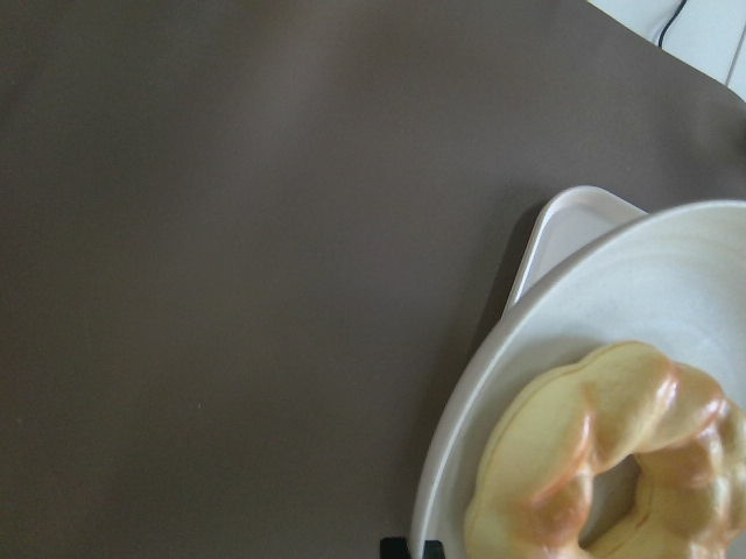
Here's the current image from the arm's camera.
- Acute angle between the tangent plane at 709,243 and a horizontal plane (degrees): 32
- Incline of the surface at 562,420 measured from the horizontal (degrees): 27
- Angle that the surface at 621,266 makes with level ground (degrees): 18
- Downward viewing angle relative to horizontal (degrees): 75
